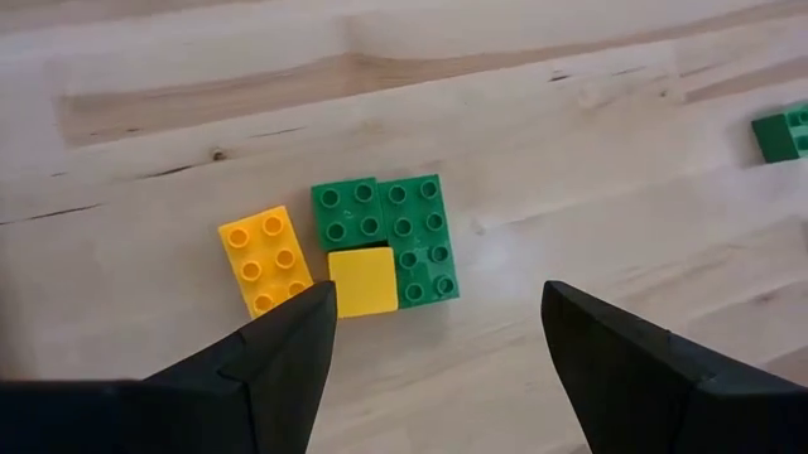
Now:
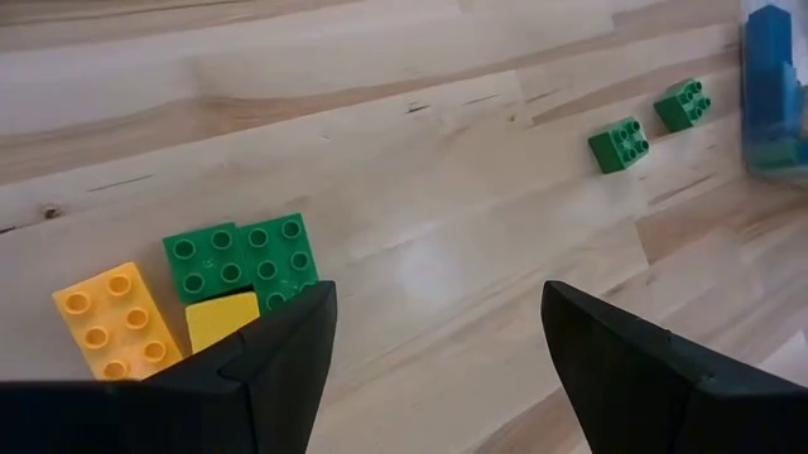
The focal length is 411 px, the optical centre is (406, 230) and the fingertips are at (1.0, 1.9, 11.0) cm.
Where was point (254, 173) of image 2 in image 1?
[395, 132]
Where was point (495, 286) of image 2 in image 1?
[624, 275]
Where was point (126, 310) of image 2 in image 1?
[277, 250]
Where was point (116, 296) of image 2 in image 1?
[270, 236]
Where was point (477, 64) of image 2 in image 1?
[629, 32]
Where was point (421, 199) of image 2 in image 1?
[555, 174]
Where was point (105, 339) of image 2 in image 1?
[258, 274]
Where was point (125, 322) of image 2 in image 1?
[276, 260]
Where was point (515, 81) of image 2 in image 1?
[670, 52]
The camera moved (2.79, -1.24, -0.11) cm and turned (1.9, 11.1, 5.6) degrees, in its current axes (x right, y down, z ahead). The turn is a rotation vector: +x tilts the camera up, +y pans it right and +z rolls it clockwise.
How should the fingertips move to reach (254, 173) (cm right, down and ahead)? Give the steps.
Same point in image 1: (395, 132)
Lens distortion: small
With the camera's turn undone = (395, 132) rotated by (-1.9, -11.1, -5.6) degrees = (305, 149)
Shift in x = 305 − 254 = 51 px
Pixels from centre = 305 − 406 = -101 px
Depth = (focal length × move right − pixels from centre × move ahead) ÷ shift = (411 × 2.79 − (-101) × (-0.11)) ÷ 51 = (1146.69 − 11.11) ÷ 51 = 1135.58 ÷ 51 = 22.3 cm
Right of the camera = (x − centre x) × depth ÷ focal length = (254 − 406) × 22.3 ÷ 411 = -8.2 cm
Down from the camera = (y − centre y) × depth ÷ focal length = (173 − 230) × 22.3 ÷ 411 = -3.1 cm
Offset = (right, down, depth) − fingertips = (-8.2, -3.1, 22.3) − (1.0, 1.9, 11.0) = (-9.2, -5.0, 11.3) cm
Between the fingers? no
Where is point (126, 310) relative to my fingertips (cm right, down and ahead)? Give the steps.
Same point in image 1: (277, 250)
Lens distortion: small
With the camera's turn undone = (277, 250) rotated by (-1.9, -11.1, -5.6) degrees = (186, 284)
Shift in x = 186 − 126 = 60 px
Pixels from centre = 186 − 406 = -220 px
Depth = (focal length × move right − pixels from centre × move ahead) ÷ shift = (411 × 2.79 − (-220) × (-0.11)) ÷ 60 = (1146.69 − 24.2) ÷ 60 = 1122.49 ÷ 60 = 18.7 cm
Right of the camera ≈ -12.9 cm
Down from the camera ≈ 3.7 cm
Offset = (right, down, depth) − fingertips = (-12.9, 3.7, 18.7) − (1.0, 1.9, 11.0) = (-13.9, 1.8, 7.7) cm
Between the fingers? no
